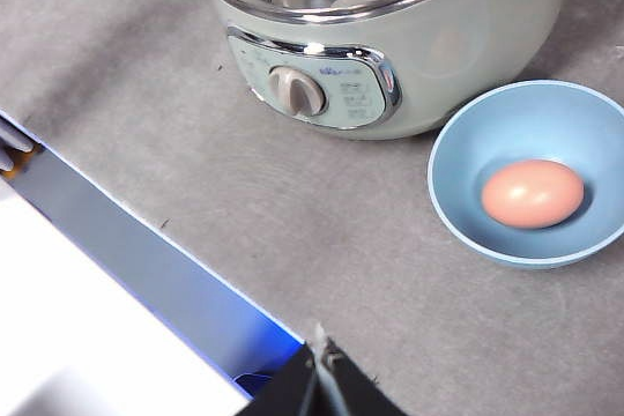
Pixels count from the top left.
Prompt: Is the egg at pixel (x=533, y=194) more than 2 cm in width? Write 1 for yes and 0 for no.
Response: 1

